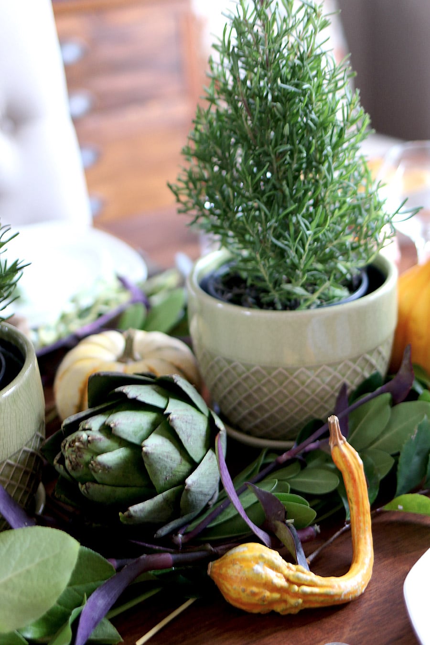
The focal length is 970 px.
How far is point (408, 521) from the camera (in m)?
0.611
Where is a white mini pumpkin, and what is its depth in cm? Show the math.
Pixel: (119, 360)
Edge pixels: (55, 379), (188, 346)
Span in pixels = √((188 − 55)² + (379 − 346)²) = 137 px
Real span ≈ 10.2 cm
Distance from the camera = focal length × real span ÷ span in pixels = 970 × 10.2 ÷ 137 = 72.2 cm
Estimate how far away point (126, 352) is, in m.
0.728
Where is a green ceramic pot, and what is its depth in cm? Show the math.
Pixel: (288, 353)
Edge pixels: (201, 368), (392, 335)
Span in pixels = √((392 − 201)² + (368 − 335)²) = 194 px
Real span ≈ 13.1 cm
Distance from the camera = focal length × real span ÷ span in pixels = 970 × 13.1 ÷ 194 = 65.5 cm
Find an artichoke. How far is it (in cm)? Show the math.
Pixel: (139, 451)
Edge pixels: (45, 443), (224, 451)
Span in pixels = √((224 − 45)² + (451 − 443)²) = 179 px
Real span ≈ 10.6 cm
Distance from the camera = focal length × real span ÷ span in pixels = 970 × 10.6 ÷ 179 = 57.4 cm
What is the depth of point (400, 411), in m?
0.643
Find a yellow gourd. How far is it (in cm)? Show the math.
Pixel: (291, 581)
Edge pixels: (245, 610), (367, 492)
Span in pixels = √((367 − 245)² + (610 − 492)²) = 170 px
Real span ≈ 9.6 cm
Distance from the camera = focal length × real span ÷ span in pixels = 970 × 9.6 ÷ 170 = 54.8 cm
